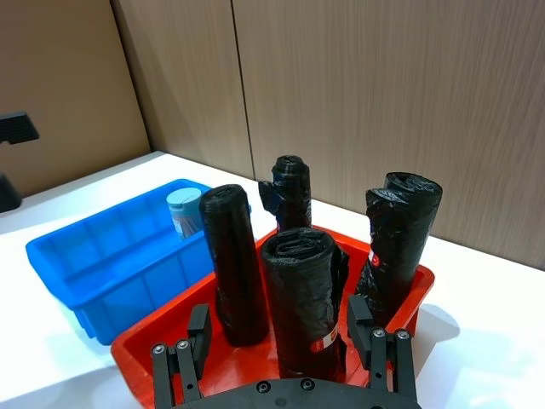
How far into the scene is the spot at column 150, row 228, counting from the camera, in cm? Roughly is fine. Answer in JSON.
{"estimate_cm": 53}
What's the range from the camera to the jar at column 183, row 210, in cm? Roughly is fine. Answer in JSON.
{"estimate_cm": 45}
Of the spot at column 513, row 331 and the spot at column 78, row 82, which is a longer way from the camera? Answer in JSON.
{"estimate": "spot at column 78, row 82"}
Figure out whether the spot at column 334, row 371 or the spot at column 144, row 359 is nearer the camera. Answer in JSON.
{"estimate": "spot at column 334, row 371"}
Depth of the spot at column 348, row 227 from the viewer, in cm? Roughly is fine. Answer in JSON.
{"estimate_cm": 52}
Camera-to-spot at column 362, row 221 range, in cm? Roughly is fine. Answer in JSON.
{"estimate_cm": 52}
